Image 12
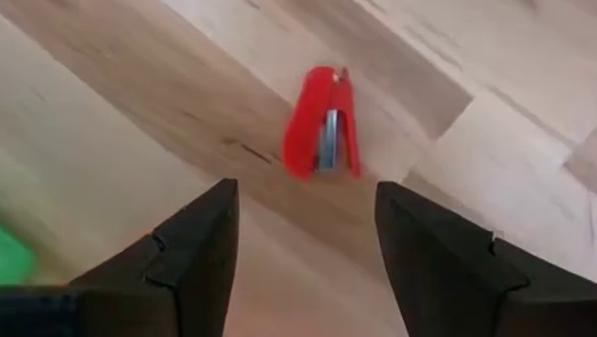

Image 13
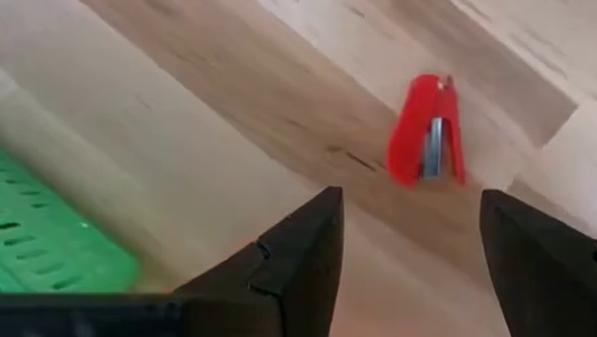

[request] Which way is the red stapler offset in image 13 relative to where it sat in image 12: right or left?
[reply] Right.
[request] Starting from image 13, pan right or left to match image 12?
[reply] Right.
